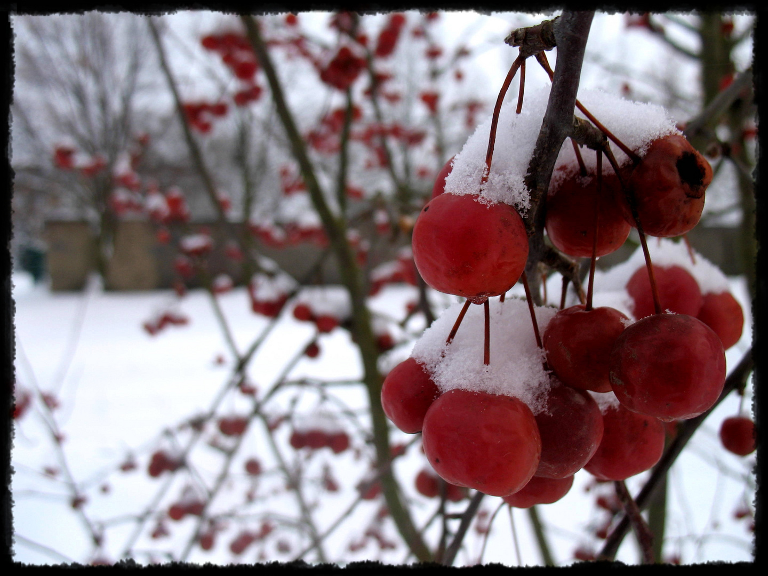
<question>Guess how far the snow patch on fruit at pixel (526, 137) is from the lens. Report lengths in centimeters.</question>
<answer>around 6.7 cm</answer>
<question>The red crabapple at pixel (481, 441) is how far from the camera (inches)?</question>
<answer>around 2.5 in</answer>
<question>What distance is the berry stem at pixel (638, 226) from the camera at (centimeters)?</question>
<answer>around 6.6 cm</answer>
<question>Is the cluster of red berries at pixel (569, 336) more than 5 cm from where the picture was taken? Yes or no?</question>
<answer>yes</answer>
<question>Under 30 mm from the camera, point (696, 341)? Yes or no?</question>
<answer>no</answer>
